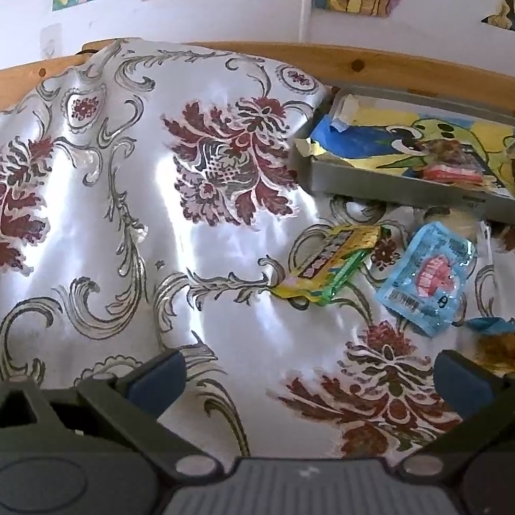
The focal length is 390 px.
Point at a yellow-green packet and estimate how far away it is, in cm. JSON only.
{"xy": [346, 244], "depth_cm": 34.3}
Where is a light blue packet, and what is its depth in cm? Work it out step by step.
Pixel: (421, 289)
Opposite edges: (401, 256), (459, 295)
Apparent size = √((459 - 401)² + (295 - 256)²) = 70 px
Real size ≈ 6.0 cm
Depth = focal length · real size / apparent size = 390 · 6.0 / 70 = 33.4 cm
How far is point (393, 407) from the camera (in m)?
0.243
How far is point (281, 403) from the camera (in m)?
0.218
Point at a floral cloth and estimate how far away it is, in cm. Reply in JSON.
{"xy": [128, 213], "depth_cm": 28.7}
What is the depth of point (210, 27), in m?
0.581
